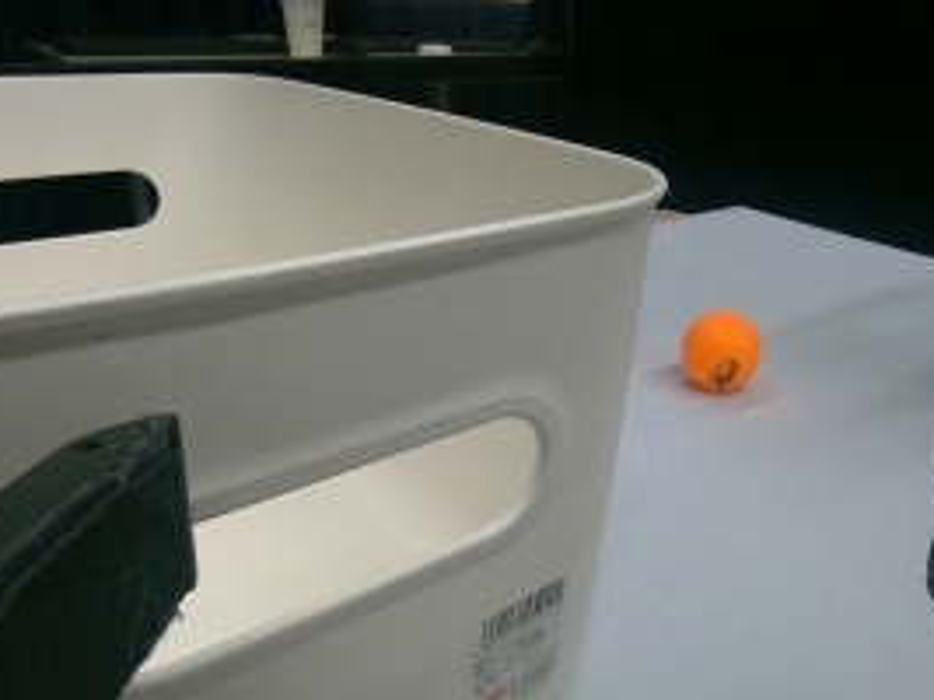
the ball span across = 4 centimeters.
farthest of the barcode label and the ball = The ball.
